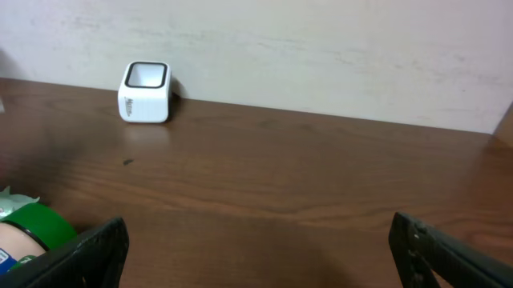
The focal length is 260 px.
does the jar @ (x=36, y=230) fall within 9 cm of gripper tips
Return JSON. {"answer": false}
